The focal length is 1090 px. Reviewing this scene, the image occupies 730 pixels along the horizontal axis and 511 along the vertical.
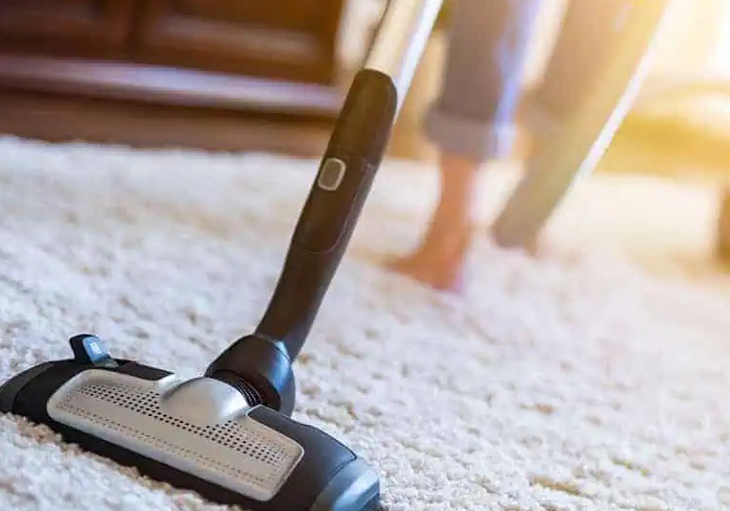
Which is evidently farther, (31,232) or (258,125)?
(258,125)

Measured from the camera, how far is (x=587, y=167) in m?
0.98

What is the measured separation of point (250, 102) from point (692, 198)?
847 mm

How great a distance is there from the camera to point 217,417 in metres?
0.61

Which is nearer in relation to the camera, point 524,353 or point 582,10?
point 524,353

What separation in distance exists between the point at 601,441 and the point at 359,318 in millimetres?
274

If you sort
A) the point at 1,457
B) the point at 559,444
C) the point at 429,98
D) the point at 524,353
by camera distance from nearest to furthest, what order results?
the point at 1,457 < the point at 559,444 < the point at 524,353 < the point at 429,98

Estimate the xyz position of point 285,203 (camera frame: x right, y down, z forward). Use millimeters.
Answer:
(-101, -66, 1393)

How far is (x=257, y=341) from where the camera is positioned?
68 cm

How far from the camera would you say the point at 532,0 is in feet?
3.78

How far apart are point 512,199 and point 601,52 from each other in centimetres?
32

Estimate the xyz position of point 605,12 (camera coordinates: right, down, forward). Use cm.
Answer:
(28, -28, 125)

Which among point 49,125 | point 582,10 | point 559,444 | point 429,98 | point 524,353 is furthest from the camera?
point 429,98

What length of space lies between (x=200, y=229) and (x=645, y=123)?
1.71 metres

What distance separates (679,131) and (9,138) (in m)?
1.76

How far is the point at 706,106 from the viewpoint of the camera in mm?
2779

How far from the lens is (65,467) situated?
606mm

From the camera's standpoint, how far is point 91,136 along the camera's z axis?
152 cm

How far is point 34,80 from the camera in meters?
1.64

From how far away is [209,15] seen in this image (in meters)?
1.87

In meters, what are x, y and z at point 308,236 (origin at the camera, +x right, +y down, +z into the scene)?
(-0.04, -0.01, 0.71)

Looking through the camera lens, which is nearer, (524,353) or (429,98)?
(524,353)

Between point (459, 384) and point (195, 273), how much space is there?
30 cm
